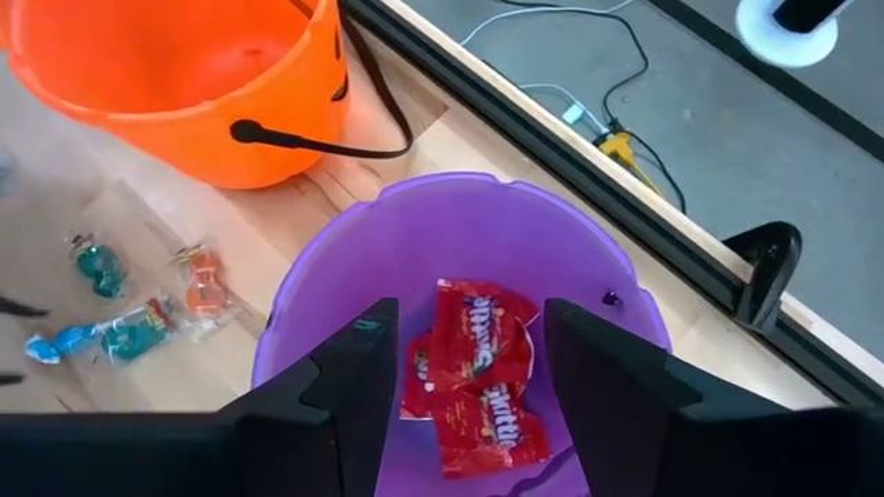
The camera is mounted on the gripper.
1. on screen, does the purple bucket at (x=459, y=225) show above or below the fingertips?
Above.
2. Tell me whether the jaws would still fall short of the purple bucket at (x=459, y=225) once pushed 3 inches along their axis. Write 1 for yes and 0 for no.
1
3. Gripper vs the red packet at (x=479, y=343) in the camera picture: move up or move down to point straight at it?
Down.
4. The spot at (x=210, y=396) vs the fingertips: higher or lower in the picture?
Lower.
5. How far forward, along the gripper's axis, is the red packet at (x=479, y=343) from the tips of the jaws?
5.5 inches.
